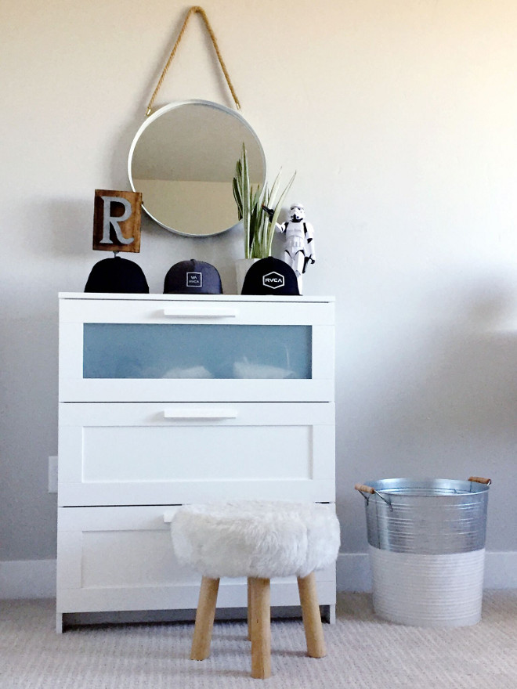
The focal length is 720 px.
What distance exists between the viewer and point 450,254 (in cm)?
242

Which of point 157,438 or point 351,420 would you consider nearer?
point 157,438

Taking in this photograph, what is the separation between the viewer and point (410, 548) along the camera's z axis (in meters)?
1.96

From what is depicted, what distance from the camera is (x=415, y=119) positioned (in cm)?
242

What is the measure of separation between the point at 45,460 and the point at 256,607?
0.96 meters

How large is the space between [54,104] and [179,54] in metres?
0.43

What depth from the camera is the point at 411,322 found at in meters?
2.40

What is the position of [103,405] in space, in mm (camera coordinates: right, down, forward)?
(-408, 159, 1887)

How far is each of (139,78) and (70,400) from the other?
1.10 metres

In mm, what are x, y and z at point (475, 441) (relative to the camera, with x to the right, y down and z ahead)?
(725, 327, 2406)

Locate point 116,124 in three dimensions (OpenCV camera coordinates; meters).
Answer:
(-0.45, -0.70, 2.29)

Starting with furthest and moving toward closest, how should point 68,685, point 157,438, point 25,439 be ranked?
1. point 25,439
2. point 157,438
3. point 68,685

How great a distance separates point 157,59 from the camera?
7.61ft

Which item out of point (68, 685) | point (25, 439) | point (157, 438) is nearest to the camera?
point (68, 685)

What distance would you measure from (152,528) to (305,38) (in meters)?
1.63

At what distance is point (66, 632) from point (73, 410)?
23.1 inches

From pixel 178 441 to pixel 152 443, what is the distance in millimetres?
68

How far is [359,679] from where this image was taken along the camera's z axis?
1575 mm

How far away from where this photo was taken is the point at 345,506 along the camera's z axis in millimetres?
2344

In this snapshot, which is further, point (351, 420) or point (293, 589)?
point (351, 420)

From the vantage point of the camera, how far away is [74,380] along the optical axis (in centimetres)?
188

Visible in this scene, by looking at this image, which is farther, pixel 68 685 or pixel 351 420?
pixel 351 420

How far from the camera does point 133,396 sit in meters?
1.90
